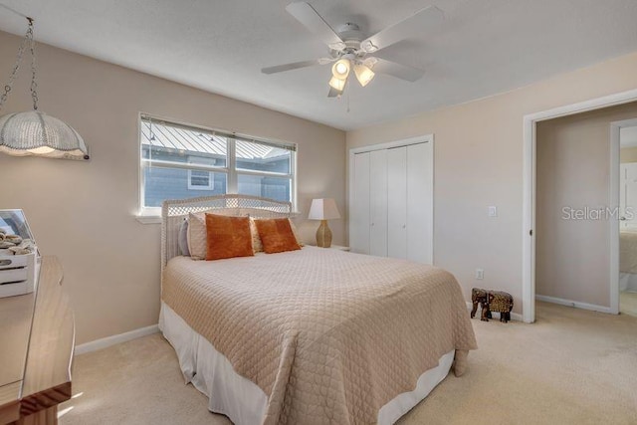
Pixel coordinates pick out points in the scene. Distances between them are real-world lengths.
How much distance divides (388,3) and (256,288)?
6.11 ft

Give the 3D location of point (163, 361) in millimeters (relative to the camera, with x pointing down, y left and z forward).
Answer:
(1154, 1196, 2244)

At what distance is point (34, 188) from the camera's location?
2.18 m

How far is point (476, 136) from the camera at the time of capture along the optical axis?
11.0ft

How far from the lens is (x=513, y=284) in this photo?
3.09m

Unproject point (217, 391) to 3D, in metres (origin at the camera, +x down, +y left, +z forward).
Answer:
(1.02, 0.58, 1.66)

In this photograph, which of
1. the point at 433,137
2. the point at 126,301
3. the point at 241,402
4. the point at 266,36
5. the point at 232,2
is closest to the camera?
the point at 241,402

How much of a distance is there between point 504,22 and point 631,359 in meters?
2.67

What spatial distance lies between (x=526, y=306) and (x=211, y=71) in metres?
3.83

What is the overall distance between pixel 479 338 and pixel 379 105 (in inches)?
105

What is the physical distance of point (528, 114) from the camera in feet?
9.67

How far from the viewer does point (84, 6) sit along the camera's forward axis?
5.89 ft

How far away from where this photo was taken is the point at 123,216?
259 cm

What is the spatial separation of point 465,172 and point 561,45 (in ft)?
4.85

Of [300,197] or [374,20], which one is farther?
[300,197]

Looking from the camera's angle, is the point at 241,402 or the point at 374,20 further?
the point at 374,20

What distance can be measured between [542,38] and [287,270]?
8.24 feet

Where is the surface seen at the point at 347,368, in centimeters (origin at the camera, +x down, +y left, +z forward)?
(65, -12, 121)

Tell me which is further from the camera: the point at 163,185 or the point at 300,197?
the point at 300,197

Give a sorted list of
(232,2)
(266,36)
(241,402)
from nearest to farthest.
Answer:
(241,402) < (232,2) < (266,36)

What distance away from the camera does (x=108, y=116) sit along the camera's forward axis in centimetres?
250

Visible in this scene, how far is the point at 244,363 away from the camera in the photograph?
138 cm

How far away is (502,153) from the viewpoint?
3.15m
